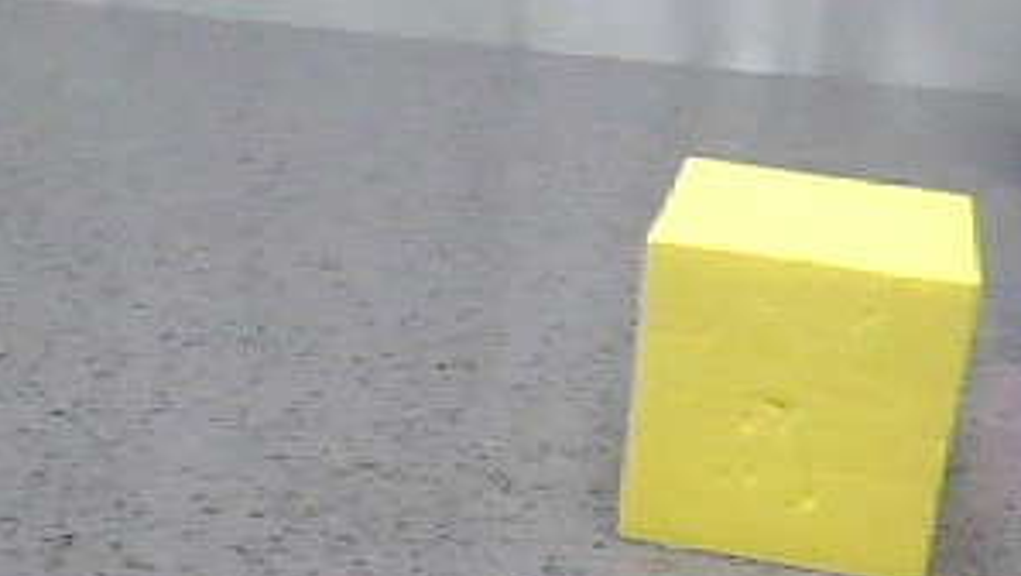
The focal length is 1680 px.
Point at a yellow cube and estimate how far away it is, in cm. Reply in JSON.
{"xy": [800, 368], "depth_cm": 30.9}
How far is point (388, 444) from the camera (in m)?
0.360
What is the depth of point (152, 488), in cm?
33.2
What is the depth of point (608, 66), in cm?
72.3
